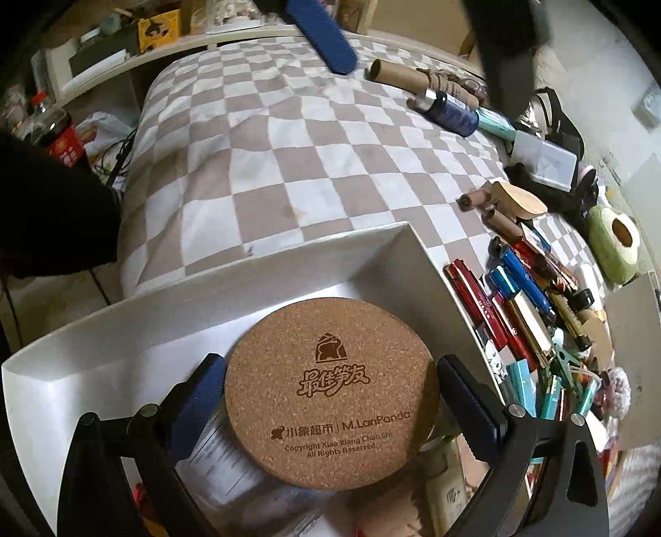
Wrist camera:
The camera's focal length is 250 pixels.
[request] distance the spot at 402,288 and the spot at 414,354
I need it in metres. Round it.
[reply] It's about 0.04 m.
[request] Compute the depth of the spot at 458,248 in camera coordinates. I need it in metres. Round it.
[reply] Looks like 0.20 m.
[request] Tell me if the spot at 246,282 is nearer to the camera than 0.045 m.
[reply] No
